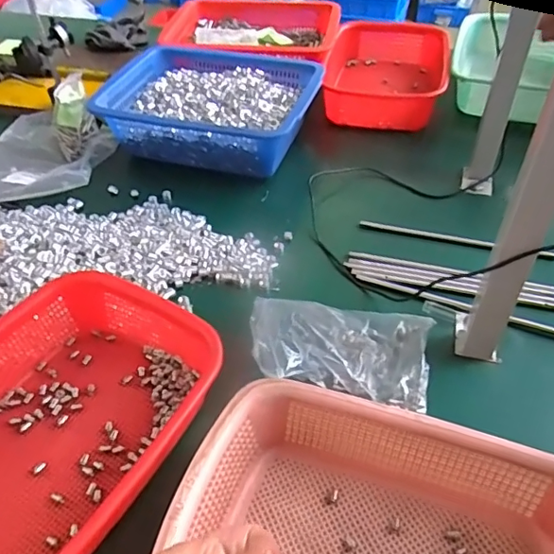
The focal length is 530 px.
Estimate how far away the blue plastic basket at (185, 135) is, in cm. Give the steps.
Endpoints: (93, 96), (303, 121)
Real size ≈ 33.7 cm
Apparent size = √((303 - 93)² + (121 - 96)²) = 211 px
Distance from the camera = focal length × real size / apparent size = 530 × 33.7 / 211 = 84.6 cm
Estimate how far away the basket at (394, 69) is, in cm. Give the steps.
Endpoints: (323, 76), (449, 76)
Real size ≈ 23.1 cm
Apparent size = 449 - 323 = 126 px
Distance from the camera = focal length × real size / apparent size = 530 × 23.1 / 126 = 97.2 cm
